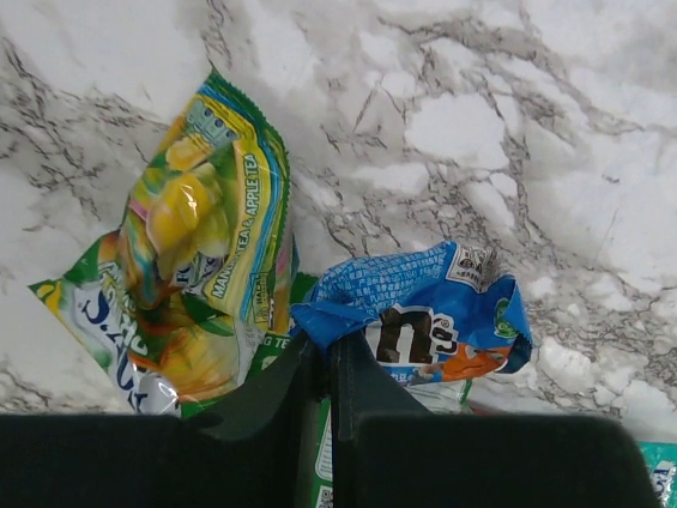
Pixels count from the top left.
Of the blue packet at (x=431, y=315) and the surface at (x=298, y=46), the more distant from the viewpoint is the surface at (x=298, y=46).
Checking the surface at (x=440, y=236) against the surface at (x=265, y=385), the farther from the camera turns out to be the surface at (x=440, y=236).
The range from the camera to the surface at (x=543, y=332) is 10.2 inches.
